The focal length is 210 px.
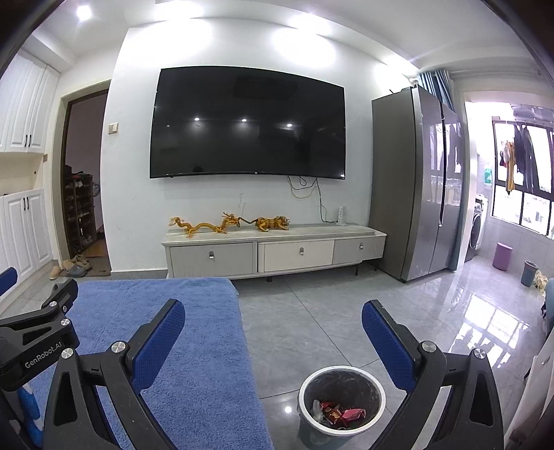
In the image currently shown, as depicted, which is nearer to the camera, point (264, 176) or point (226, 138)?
point (226, 138)

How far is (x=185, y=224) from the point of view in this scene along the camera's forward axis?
139.8 cm

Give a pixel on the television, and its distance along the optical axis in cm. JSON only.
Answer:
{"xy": [248, 125], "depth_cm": 139.2}

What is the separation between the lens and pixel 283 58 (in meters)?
1.355

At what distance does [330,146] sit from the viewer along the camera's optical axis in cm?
161.5

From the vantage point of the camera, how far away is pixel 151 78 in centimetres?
110.8

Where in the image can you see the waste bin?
(346, 429)

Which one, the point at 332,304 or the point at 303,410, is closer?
the point at 303,410

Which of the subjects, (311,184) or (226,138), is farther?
(311,184)

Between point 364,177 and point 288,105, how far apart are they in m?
1.000

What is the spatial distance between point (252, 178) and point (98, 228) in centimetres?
305.0

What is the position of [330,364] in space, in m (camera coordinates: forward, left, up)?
(0.859, -0.268, -0.580)

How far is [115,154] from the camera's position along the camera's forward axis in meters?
1.209

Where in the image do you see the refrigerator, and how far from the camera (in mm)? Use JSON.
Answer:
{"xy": [416, 180], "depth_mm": 1397}

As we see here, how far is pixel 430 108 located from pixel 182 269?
94.31 inches

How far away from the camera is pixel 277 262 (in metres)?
1.526

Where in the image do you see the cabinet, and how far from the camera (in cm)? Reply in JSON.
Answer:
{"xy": [277, 253], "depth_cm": 150.3}

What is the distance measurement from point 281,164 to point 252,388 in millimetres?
1515

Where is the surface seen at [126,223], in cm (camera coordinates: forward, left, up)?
(138.1, 115.3, 14.2)

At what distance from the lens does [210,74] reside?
1182 millimetres

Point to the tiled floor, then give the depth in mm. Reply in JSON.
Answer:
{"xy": [329, 312], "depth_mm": 1294}

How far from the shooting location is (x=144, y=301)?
1.653 ft
